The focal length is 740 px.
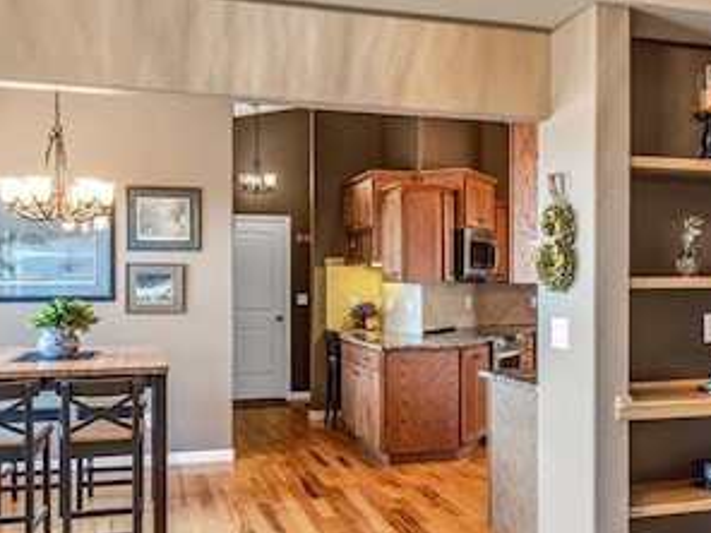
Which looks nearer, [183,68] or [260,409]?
[183,68]

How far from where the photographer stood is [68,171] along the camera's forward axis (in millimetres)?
5287

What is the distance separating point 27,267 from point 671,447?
4365mm

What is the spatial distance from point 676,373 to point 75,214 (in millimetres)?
3498

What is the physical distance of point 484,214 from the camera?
6.47 metres

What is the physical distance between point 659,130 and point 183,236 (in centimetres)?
348

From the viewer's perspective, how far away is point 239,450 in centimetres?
616

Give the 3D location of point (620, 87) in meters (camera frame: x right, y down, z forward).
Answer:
(1.05, -0.71, 2.93)

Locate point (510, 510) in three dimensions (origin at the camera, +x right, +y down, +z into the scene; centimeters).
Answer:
(79, 124, 375)

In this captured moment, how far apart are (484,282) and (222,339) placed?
7.59ft

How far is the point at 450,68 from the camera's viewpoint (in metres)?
3.04

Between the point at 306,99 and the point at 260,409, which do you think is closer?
the point at 306,99

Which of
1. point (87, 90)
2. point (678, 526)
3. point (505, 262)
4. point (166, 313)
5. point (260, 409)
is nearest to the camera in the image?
point (87, 90)

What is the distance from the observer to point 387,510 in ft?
14.7

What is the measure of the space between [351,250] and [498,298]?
1.82 metres

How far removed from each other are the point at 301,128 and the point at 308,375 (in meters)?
2.86

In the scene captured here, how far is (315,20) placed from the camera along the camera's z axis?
2.90m

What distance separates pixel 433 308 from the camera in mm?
6344

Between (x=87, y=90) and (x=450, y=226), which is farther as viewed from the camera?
(x=450, y=226)

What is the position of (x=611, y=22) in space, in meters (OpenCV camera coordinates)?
(1.00, -0.95, 2.91)

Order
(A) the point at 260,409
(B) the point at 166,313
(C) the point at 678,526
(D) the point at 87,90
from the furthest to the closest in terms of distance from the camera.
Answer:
(A) the point at 260,409 > (B) the point at 166,313 > (C) the point at 678,526 > (D) the point at 87,90

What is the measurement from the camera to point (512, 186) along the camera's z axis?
6.03 m

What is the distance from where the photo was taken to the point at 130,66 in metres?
2.72
